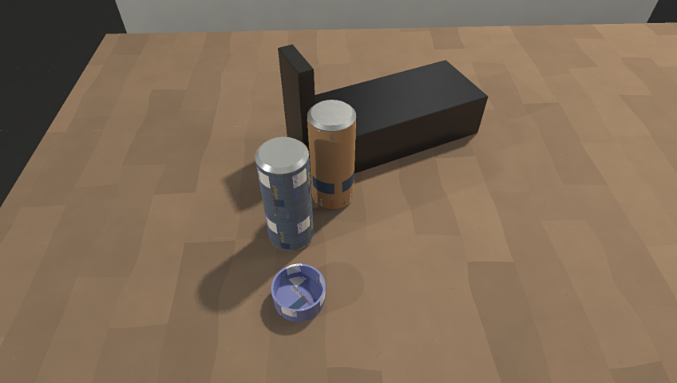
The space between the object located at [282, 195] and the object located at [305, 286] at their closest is 0.032 m.
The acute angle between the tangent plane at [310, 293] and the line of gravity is 90°.
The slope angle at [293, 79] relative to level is 90°.
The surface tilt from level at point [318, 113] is 0°.
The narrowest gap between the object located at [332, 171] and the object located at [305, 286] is 0.098 m.
